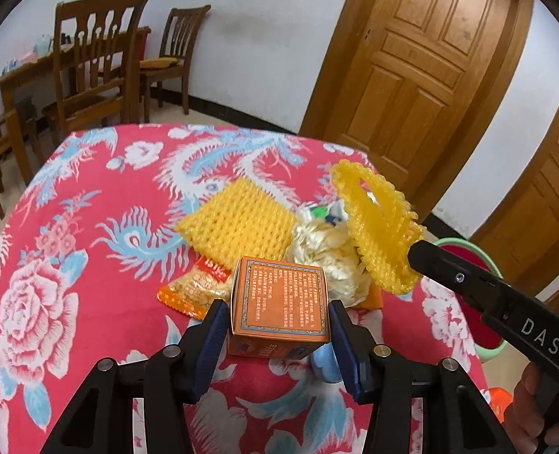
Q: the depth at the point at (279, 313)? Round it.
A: 11 centimetres
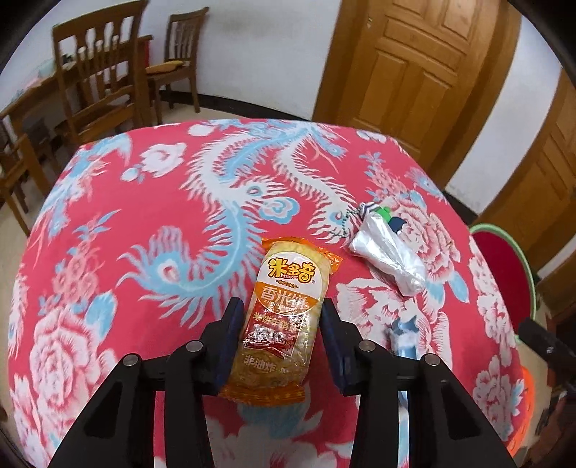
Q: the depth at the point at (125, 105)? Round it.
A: 66 centimetres
